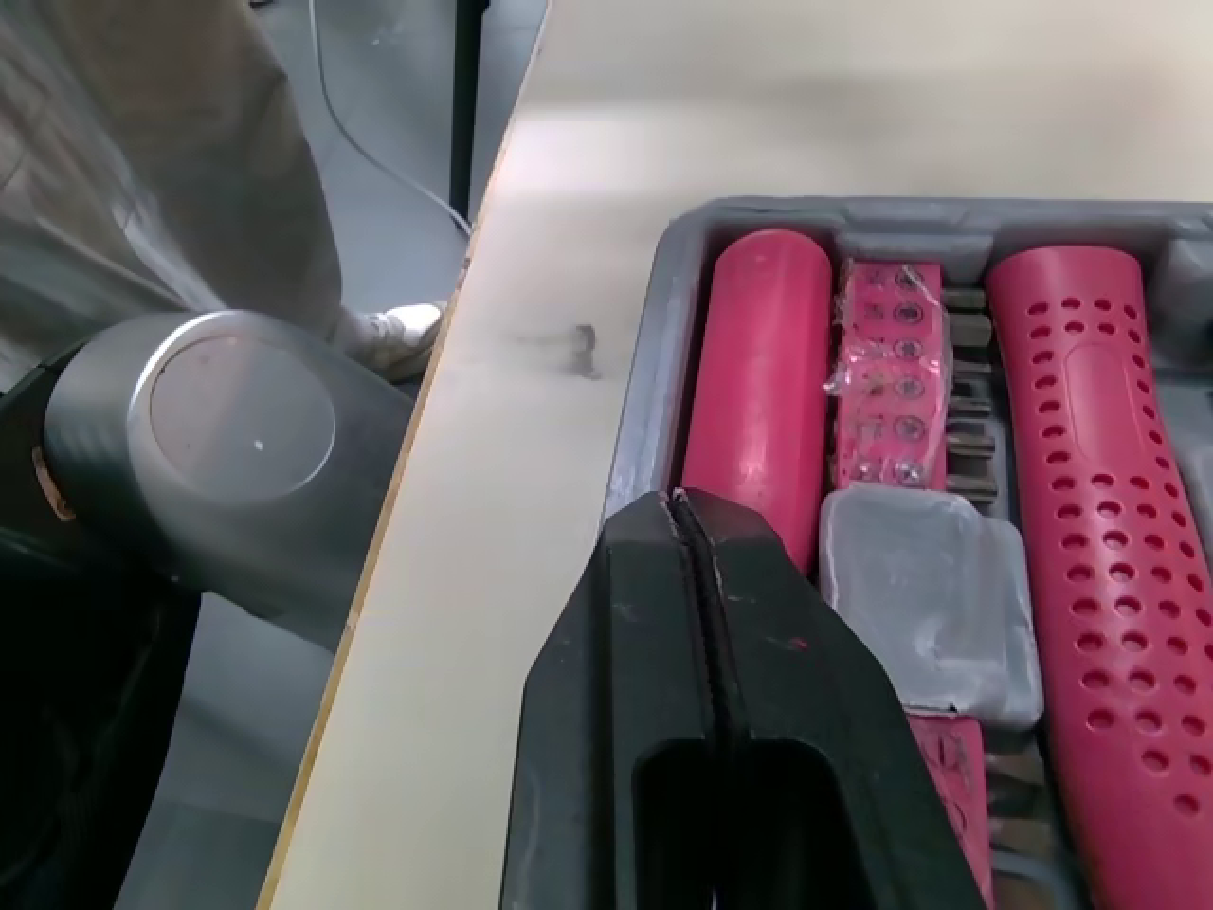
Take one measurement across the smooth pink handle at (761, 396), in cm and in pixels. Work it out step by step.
Real size ≈ 2.0 cm
Endpoints: (697, 389), (825, 403)
Size in pixels = √((825 - 697)² + (403 - 389)²) = 129 px
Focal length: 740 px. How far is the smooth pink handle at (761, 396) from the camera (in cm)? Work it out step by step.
Distance = focal length × real size / size in pixels = 740 × 2.0 / 129 = 11.5 cm
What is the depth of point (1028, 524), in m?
0.104
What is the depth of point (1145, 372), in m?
0.110
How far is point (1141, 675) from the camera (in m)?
0.089
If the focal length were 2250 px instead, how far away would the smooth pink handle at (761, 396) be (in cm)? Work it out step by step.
Distance = focal length × real size / size in pixels = 2250 × 2.0 / 129 = 34.9 cm
